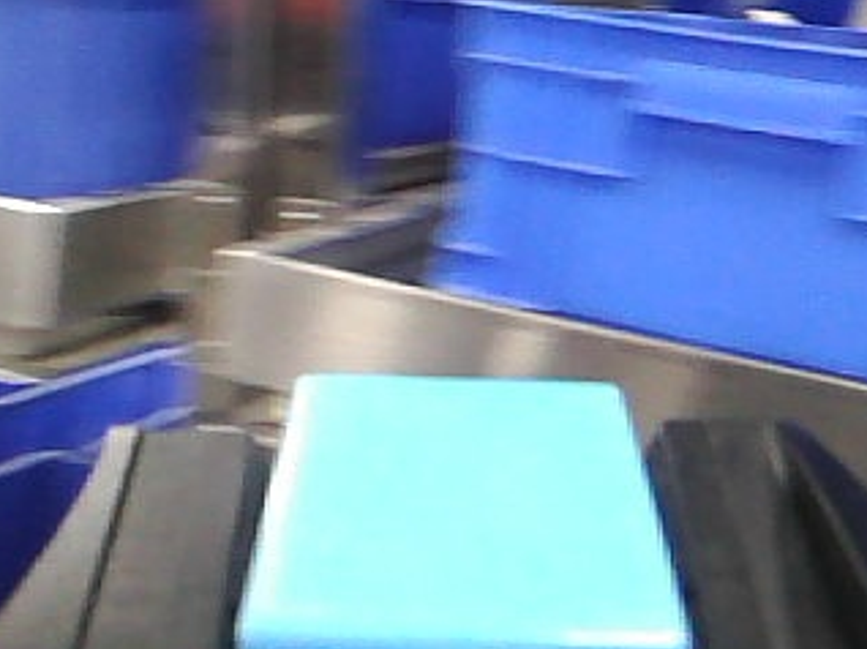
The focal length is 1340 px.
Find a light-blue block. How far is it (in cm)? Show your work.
Location: (464, 623)
Endpoints: (241, 614), (683, 617)
Apparent size = √((683 - 241)² + (617 - 614)²) = 442 px
Real size ≈ 3.0 cm
Distance from the camera = focal length · real size / apparent size = 1340 · 3.0 / 442 = 9.1 cm
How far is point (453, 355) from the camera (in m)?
0.688
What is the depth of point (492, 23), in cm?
71.2
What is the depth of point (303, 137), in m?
0.845
